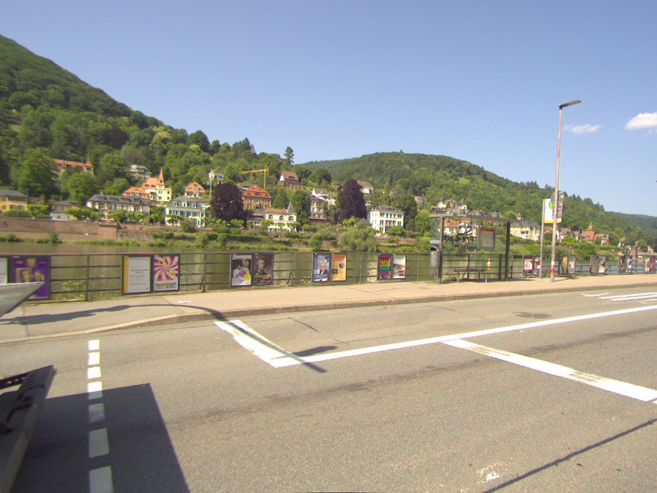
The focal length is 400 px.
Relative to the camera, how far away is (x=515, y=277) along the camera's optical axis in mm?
16120

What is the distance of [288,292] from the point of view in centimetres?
1038

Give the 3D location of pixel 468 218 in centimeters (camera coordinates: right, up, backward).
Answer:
(569, 108, -1625)

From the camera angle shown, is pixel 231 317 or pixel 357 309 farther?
pixel 357 309

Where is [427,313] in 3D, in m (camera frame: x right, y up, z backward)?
(2.14, -1.39, -8.64)

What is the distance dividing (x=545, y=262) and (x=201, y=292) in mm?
16527

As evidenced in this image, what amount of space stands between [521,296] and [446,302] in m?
2.81

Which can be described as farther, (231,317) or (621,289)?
(621,289)

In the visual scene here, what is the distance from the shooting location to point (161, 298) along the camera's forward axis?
9117mm

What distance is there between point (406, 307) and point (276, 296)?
3039mm

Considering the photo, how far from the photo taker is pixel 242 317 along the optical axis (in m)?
7.83

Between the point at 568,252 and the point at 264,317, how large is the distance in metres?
18.0

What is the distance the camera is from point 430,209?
14911 mm

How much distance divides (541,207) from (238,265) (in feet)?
45.9

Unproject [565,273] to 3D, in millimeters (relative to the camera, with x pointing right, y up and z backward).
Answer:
(10935, -1212, -18298)

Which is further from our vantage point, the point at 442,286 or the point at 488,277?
the point at 488,277

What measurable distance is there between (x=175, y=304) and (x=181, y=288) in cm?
243

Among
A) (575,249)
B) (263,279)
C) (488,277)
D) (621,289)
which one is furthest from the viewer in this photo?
(575,249)

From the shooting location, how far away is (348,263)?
1388 centimetres

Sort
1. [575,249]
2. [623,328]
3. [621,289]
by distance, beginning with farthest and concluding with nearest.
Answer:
[575,249] > [621,289] > [623,328]

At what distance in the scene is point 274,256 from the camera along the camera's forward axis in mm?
12330

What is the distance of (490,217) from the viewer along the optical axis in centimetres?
1622

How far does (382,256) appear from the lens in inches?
578
